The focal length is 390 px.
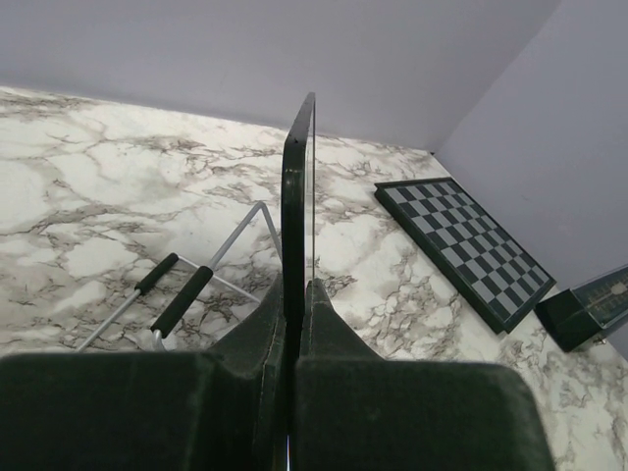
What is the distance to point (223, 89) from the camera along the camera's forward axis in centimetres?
57.9

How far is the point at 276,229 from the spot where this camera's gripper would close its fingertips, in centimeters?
34.1

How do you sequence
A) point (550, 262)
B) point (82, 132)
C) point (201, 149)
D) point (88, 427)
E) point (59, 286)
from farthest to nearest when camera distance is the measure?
point (550, 262) → point (201, 149) → point (82, 132) → point (59, 286) → point (88, 427)

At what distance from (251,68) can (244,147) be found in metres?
0.119

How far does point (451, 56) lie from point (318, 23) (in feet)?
1.138

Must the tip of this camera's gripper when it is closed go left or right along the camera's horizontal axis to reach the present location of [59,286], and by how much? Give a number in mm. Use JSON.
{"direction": "left", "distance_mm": 200}

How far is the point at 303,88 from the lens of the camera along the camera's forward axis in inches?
25.82

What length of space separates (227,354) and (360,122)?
30.51 inches

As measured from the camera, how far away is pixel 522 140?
35.25 inches

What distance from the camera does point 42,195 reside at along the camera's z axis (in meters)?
0.353

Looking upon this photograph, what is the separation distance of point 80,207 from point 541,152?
90.8 cm

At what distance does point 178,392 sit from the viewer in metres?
0.034

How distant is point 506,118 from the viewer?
917mm

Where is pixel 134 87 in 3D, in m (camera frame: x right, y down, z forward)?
(-0.244, -0.204, 0.510)

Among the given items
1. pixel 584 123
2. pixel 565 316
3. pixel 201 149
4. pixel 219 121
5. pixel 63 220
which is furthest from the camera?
pixel 584 123

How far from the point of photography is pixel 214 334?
1.132ft

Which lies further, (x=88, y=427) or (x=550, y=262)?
(x=550, y=262)

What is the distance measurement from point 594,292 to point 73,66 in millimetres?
826

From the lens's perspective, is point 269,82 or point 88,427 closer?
point 88,427

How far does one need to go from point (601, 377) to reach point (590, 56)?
0.636 meters

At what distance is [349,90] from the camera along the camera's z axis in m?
0.712

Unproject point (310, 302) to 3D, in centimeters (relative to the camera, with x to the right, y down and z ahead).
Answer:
(-0.2, 1.9, 11.4)

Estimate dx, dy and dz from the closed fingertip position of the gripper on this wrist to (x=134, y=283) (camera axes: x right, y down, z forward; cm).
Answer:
(-15.6, 2.0, 19.2)

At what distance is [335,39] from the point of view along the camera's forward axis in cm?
61.0

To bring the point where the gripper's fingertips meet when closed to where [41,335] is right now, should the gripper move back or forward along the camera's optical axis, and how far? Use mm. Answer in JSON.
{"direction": "forward", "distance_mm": 126}

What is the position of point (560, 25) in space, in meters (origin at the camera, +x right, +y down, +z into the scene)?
(0.527, -0.464, 0.821)

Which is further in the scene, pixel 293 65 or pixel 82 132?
pixel 293 65
